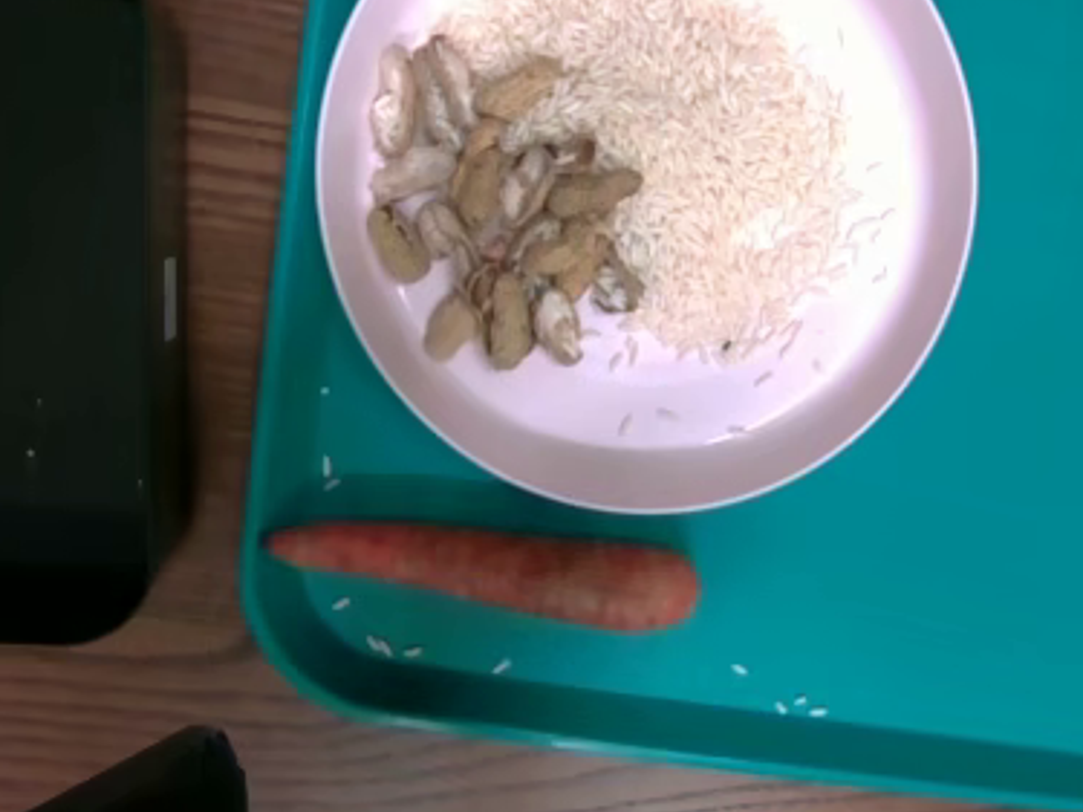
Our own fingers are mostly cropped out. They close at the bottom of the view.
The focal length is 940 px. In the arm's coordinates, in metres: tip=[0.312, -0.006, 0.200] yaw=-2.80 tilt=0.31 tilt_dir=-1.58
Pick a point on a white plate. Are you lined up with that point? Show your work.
White plate: pixel (662, 434)
Going straight down, the gripper lands at: (597, 450)
Error right in the image: about 0.021 m
Error up in the image: about 0.004 m
Image right, in the arm's axes = (cos(yaw), sin(yaw)) = (cos(-2.80), sin(-2.80)) = (-0.942, -0.335)
Image up, in the arm's axes = (-sin(yaw), cos(yaw)) = (0.335, -0.942)
Move = error right * image right + error up * image up = 0.021 * (-0.942, -0.335) + 0.004 * (0.335, -0.942) = (-0.018, -0.011) m
Goal = tip + move = (0.312, -0.006) + (-0.018, -0.011) = (0.294, -0.017) m
Distance to move = sqrt((-0.018)^2 + (-0.011)^2) = 0.021 m
Lined up (within 0.02 m)? 0.021 >= 0.02, so no
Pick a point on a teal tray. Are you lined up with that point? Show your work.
Teal tray: pixel (966, 588)
Going straight down, the gripper lands at: (597, 450)
Error right in the image: about 0.125 m
Error up in the image: about -0.050 m
Image right, in the arm's axes = (cos(yaw), sin(yaw)) = (cos(-2.80), sin(-2.80)) = (-0.942, -0.335)
Image up, in the arm's axes = (-sin(yaw), cos(yaw)) = (0.335, -0.942)
Move = error right * image right + error up * image up = 0.125 * (-0.942, -0.335) + (-0.050) * (0.335, -0.942) = (-0.135, 0.005) m
Goal = tip + move = (0.312, -0.006) + (-0.135, 0.005) = (0.177, -0.001) m
Distance to move = sqrt((-0.135)^2 + 0.005^2) = 0.135 m
Lined up (within 0.02 m)? 0.135 >= 0.02, so no
